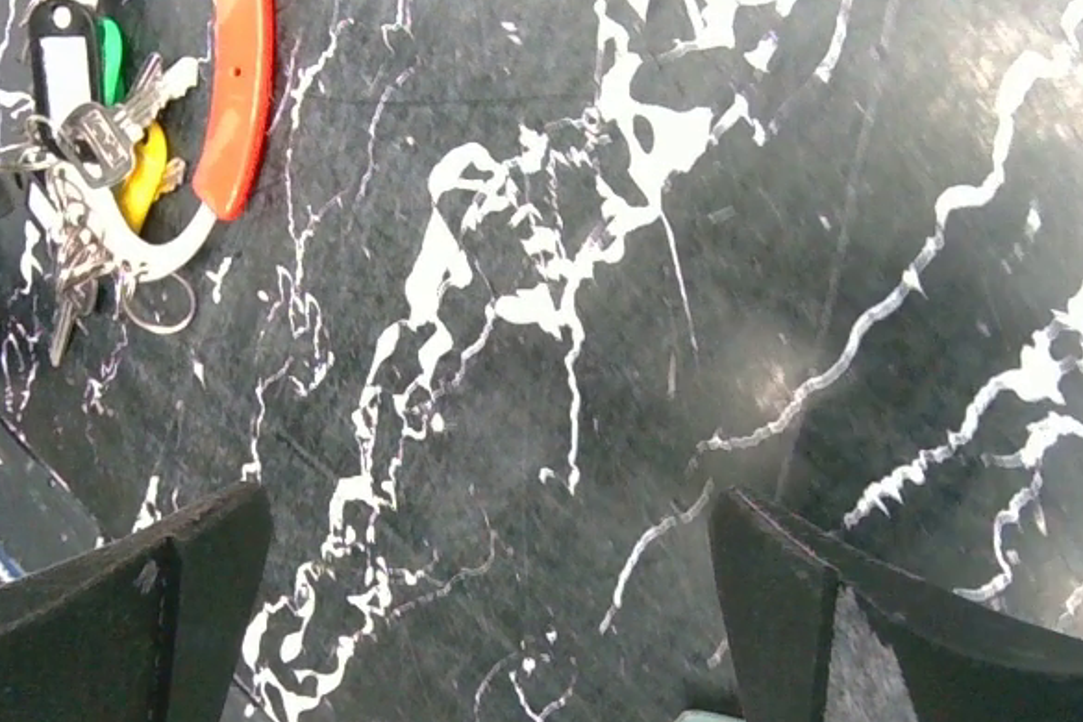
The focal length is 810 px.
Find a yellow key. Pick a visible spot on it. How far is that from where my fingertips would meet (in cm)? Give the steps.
Where the fingertips would meet: pixel (484, 501), depth ~ 14.9 cm
Yellow key: pixel (141, 186), depth ~ 25.6 cm
Ahead = object depth - fingertip depth = 25.6 - 14.9 = 10.7 cm
Right of the fingertips ~ -11.6 cm
Down from the fingertips ~ -8.8 cm
Distance = sqrt(ahead**2 + right**2 + down**2) = sqrt(10.7**2 + (-11.6)**2 + (-8.8)**2) = 18.1 cm
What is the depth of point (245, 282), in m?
0.25
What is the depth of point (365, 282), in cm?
22.6
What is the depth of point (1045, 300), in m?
0.15
